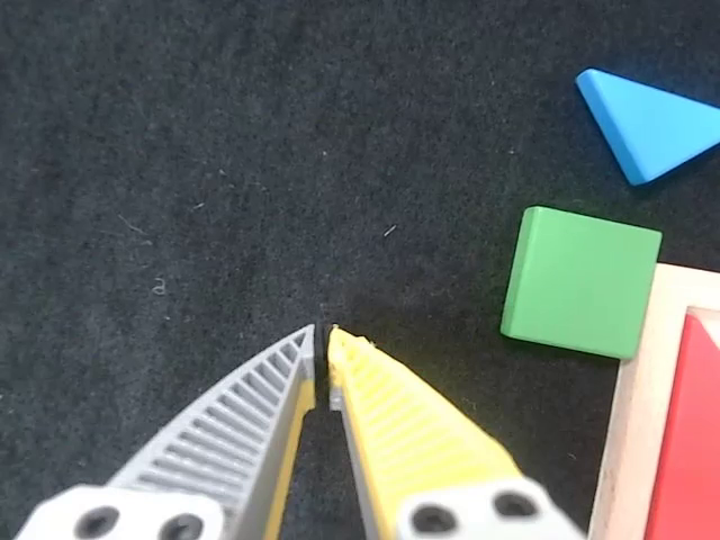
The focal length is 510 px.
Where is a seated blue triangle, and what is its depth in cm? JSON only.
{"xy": [656, 129], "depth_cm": 13.8}
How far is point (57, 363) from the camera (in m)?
0.141
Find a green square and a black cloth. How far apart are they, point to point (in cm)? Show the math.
Green square: pixel (581, 278), depth: about 13.6 cm
Black cloth: pixel (290, 163), depth: about 14.3 cm
Difference in the image plane: about 8.4 cm
Depth difference = 14.3 - 13.6 = 0.7 cm
Total distance = sqrt(difference in the image plane^2 + depth difference^2) = sqrt(8.4^2 + 0.7^2) = 8.4 cm
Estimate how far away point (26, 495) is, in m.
0.141
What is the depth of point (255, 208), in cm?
14.2
